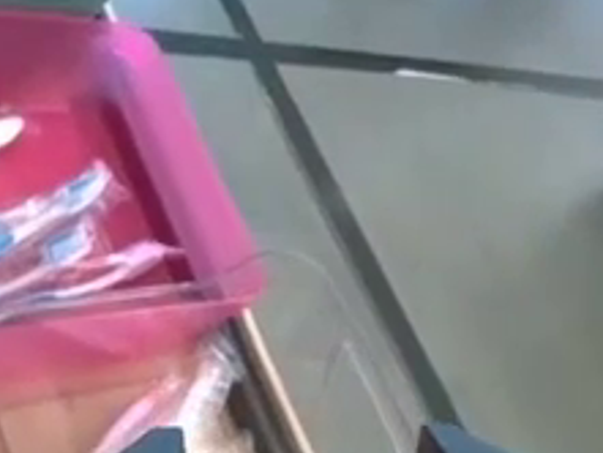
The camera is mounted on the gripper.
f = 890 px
The surface at (x=236, y=94): less than 300 centimeters from camera? Write 1 for yes and 0 for no.

1

which of the surface at (x=435, y=317) and the surface at (x=405, y=126) does the camera see from farther away

The surface at (x=405, y=126).

Which is the more faraway one, the surface at (x=266, y=121) or the surface at (x=454, y=6)?

The surface at (x=454, y=6).

whether the surface at (x=566, y=118) is farther from the viewer than the surface at (x=345, y=99)
Write 1 for yes and 0 for no.

1

how far apart the surface at (x=566, y=118) and the surface at (x=405, y=126)

78 centimeters.

Measure the surface at (x=454, y=6) to the surface at (x=266, y=121), straight line.

113 centimeters.

